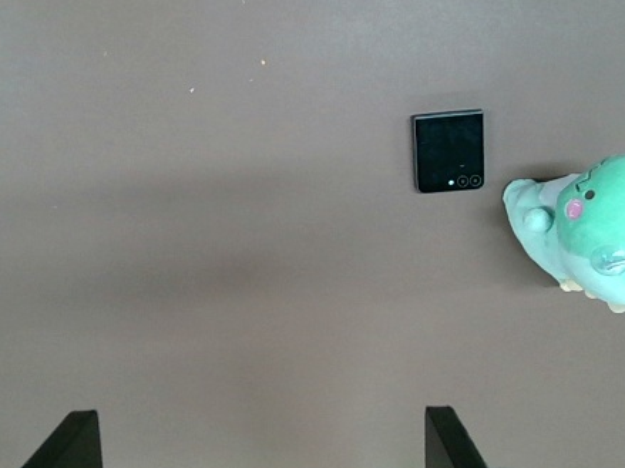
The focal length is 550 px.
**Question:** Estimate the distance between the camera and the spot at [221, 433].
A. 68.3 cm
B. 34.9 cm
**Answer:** A. 68.3 cm

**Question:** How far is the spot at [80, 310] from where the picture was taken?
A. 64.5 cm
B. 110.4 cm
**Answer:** A. 64.5 cm

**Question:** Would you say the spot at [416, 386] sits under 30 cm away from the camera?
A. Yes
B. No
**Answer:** B. No

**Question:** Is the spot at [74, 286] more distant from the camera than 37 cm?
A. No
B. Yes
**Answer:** B. Yes

